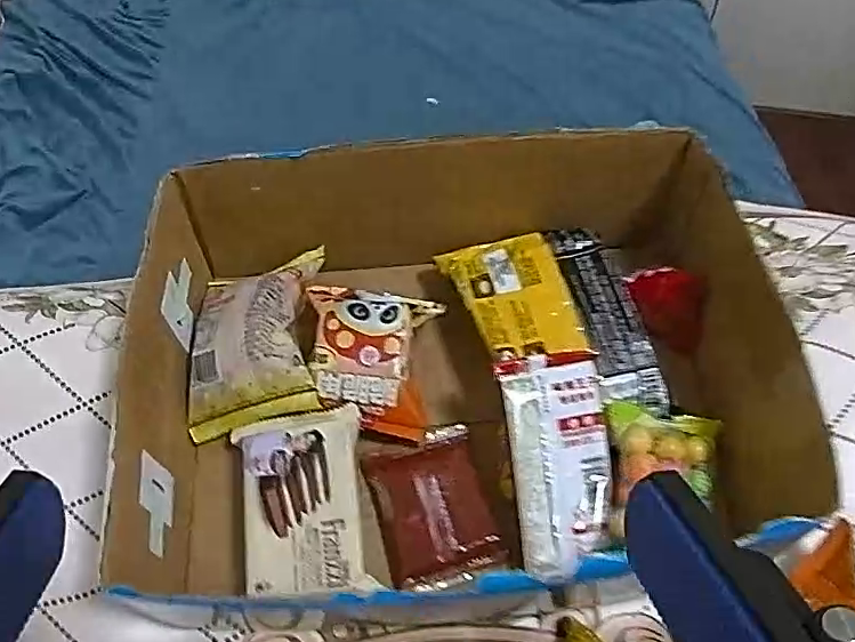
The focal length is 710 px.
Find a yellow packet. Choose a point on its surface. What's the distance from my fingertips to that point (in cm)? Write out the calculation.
Where the fingertips would meet: pixel (338, 453), depth ≈ 13.1 cm
Yellow packet: pixel (516, 291), depth ≈ 40.8 cm
Forward = object depth - fingertip depth = 40.8 - 13.1 = 27.7 cm
Right of the fingertips ≈ 10.5 cm
Down from the fingertips ≈ -2.1 cm
Distance = sqrt(forward^2 + right^2 + down^2) = sqrt(27.7^2 + 10.5^2 + (-2.1)^2) = 29.7 cm
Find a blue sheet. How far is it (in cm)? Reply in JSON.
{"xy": [122, 70], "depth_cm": 116.8}
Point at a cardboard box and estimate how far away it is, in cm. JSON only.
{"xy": [382, 209], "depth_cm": 43.5}
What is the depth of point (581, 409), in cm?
35.7
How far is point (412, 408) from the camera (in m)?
0.392
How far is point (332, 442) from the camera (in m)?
0.370
